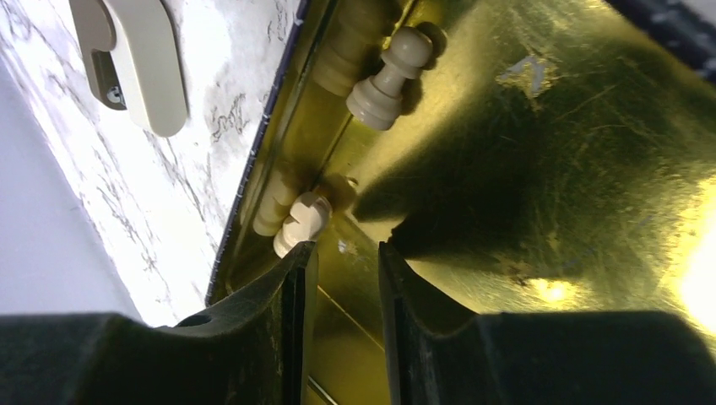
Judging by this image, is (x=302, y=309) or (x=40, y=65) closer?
(x=302, y=309)

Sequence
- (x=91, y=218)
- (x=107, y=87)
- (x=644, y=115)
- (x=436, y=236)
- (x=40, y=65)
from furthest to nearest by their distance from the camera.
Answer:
1. (x=91, y=218)
2. (x=40, y=65)
3. (x=107, y=87)
4. (x=436, y=236)
5. (x=644, y=115)

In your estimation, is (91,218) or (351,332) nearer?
(351,332)

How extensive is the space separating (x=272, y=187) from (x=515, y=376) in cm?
11.2

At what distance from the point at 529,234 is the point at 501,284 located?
0.025 meters

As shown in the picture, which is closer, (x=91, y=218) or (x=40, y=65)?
(x=40, y=65)

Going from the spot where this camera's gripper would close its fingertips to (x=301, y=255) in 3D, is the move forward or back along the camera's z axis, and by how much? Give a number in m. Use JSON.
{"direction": "back", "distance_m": 0.023}

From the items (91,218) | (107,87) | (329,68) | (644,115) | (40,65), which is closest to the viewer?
(644,115)

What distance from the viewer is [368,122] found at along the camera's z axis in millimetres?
106

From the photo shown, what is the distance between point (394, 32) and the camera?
0.104 m

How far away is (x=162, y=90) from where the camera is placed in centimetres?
17.0

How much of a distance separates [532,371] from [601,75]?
0.080 meters

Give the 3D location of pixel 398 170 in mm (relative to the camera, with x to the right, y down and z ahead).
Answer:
(14, -12, 130)

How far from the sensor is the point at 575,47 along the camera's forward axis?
8.4 centimetres

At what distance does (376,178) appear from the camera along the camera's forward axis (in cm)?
13.8

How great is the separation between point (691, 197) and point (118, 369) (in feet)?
0.375

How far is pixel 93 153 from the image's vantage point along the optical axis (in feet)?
0.973

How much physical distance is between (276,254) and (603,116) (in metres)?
0.134

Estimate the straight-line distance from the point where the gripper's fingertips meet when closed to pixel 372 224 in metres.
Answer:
0.015

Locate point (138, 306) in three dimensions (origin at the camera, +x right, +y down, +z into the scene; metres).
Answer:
(-0.292, 0.135, 0.479)

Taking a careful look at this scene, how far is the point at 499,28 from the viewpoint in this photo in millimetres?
91

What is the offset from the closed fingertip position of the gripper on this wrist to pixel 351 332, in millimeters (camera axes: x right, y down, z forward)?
(1, 46, 37)

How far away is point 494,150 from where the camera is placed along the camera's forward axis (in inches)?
4.20

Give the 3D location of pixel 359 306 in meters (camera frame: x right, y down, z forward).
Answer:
(0.000, 0.051, 0.184)

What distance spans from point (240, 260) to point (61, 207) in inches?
14.28

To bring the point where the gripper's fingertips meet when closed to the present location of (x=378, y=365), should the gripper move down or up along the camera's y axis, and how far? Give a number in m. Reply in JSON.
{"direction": "down", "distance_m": 0.060}

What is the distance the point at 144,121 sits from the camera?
0.567 feet
